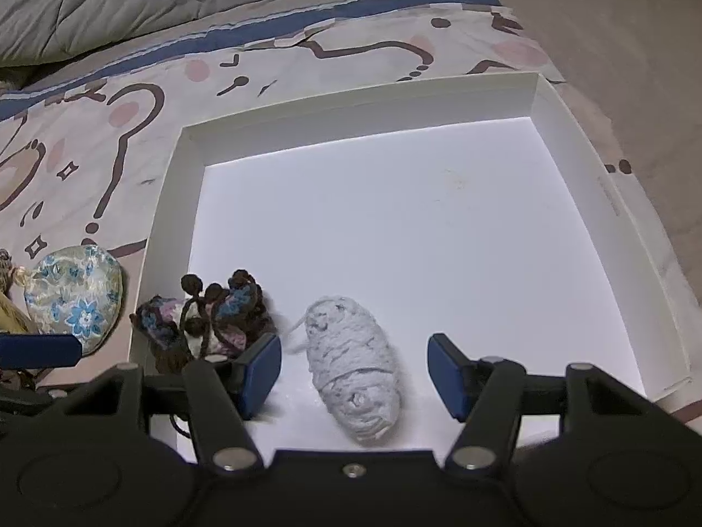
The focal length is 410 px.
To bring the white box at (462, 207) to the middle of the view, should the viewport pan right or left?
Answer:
Right.
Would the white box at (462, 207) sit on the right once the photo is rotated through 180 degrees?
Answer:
No.
